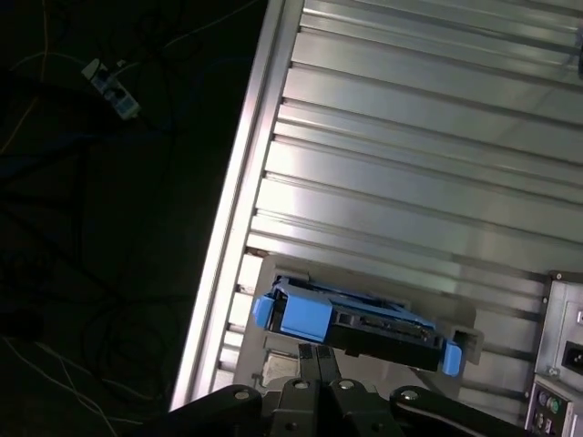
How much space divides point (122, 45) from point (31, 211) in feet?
2.140

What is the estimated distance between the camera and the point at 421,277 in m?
0.363

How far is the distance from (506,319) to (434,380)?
0.096 m

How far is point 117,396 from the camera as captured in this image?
1201 millimetres

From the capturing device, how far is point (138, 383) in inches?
47.18

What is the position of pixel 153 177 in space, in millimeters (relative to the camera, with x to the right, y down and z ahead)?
(-467, -154, 1216)

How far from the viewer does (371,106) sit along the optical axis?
0.373 m

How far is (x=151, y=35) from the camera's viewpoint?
123.9 cm

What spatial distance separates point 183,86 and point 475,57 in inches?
42.07

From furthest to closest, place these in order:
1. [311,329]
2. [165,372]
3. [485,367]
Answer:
[165,372]
[485,367]
[311,329]

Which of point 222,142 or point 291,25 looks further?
point 222,142

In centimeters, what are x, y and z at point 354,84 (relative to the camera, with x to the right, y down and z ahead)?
(6.6, -14.5, 37.4)

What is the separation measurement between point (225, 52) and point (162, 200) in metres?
0.556

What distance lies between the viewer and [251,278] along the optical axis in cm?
36.7

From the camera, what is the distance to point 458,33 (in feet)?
1.228

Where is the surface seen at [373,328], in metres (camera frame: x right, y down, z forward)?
(0.047, 0.061, 0.209)

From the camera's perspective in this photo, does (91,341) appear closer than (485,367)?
No

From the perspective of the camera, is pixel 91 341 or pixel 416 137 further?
pixel 91 341

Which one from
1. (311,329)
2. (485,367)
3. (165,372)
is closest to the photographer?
(311,329)

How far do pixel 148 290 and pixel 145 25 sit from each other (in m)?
0.915

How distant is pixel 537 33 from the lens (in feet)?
1.225

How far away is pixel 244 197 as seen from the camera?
370 mm

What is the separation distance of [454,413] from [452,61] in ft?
1.226
